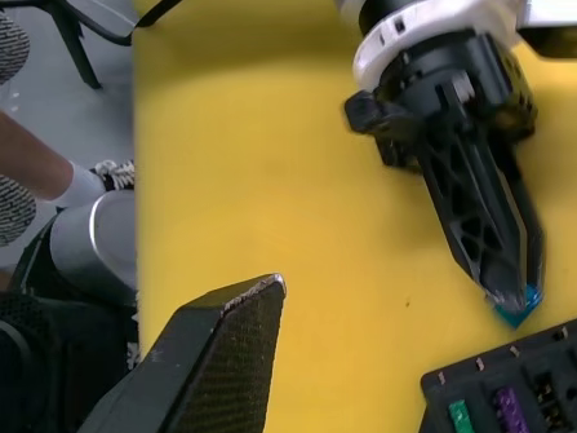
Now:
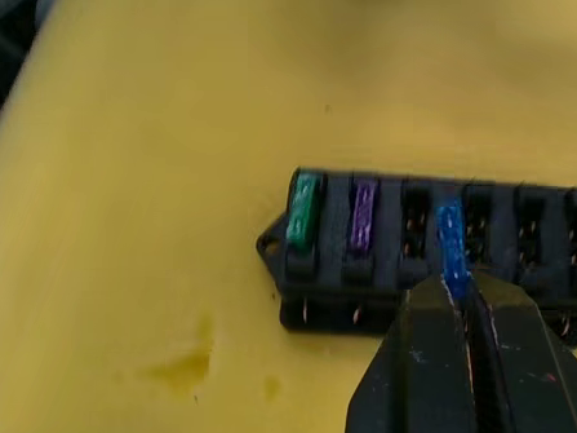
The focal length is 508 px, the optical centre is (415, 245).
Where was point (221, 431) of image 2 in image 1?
out of view
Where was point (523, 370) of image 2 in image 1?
on the gripper
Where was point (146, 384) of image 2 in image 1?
out of view
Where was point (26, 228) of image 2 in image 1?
out of view
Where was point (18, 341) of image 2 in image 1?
out of view
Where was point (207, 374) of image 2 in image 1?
out of view
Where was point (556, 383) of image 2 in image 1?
on the gripper
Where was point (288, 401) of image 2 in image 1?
out of view
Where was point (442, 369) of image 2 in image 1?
on the gripper
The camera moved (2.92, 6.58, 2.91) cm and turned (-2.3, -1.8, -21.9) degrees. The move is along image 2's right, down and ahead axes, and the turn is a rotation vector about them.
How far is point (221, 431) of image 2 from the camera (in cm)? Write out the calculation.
Match in image 1: out of view, so can't triangulate
Depth by eye ≈ 14.9 cm
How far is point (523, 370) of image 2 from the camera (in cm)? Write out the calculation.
Match in image 1: it moves with the camera, so can't triangulate
Depth by eye ≈ 6.6 cm
